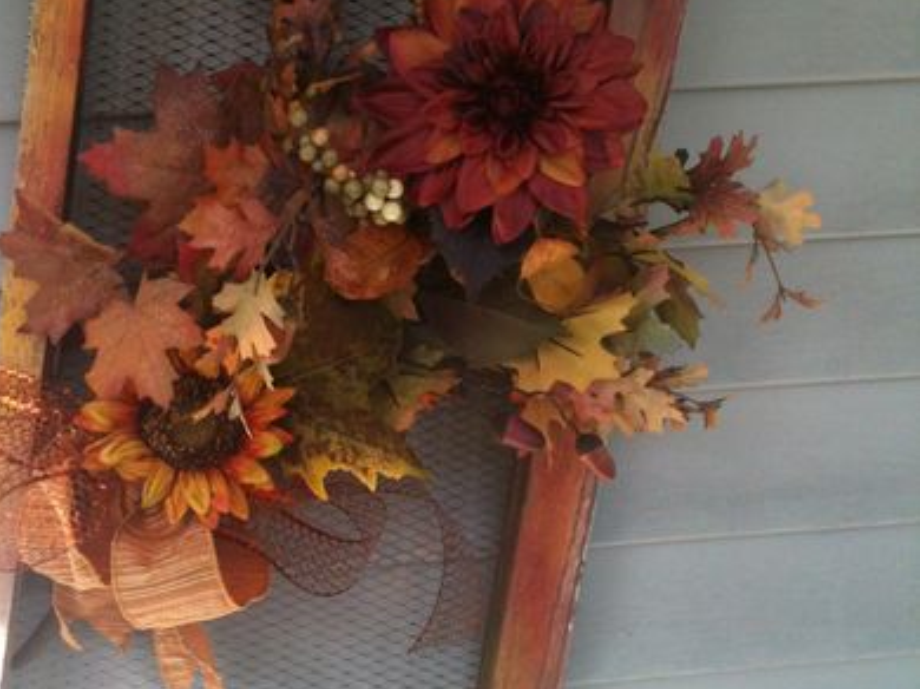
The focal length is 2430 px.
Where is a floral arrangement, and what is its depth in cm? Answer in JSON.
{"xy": [385, 237], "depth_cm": 147.3}
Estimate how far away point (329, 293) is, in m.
1.497
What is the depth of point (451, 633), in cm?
170.2
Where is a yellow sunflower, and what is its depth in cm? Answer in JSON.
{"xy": [192, 444], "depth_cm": 149.4}
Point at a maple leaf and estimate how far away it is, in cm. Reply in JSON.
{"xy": [161, 159], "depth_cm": 148.8}
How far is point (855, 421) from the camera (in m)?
1.809
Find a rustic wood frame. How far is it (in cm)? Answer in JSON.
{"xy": [541, 508], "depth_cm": 168.5}
